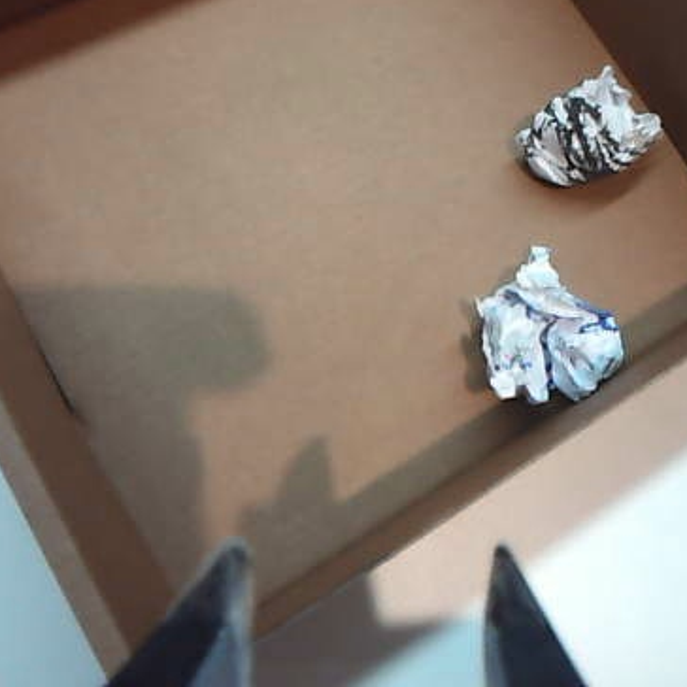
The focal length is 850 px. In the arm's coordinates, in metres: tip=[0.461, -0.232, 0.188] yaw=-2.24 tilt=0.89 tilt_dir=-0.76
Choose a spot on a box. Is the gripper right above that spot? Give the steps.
Box: pixel (197, 53)
Spot straight below the gripper: (358, 576)
Gap right in the image: about -0.058 m
Gap up in the image: about 0.149 m
Image right, in the arm's axes = (cos(yaw), sin(yaw)) = (cos(-2.24), sin(-2.24)) = (-0.620, -0.784)
Image up, in the arm's axes = (-sin(yaw), cos(yaw)) = (0.784, -0.620)
Move = gap right * image right + gap up * image up = -0.058 * (-0.620, -0.784) + 0.149 * (0.784, -0.620) = (0.153, -0.047) m
Goal = tip + move = (0.461, -0.232) + (0.153, -0.047) = (0.614, -0.279) m
Length of the move = sqrt(0.153^2 + (-0.047)^2) = 0.160 m
Lined up (within 0.02 m)? 0.160 >= 0.02, so no
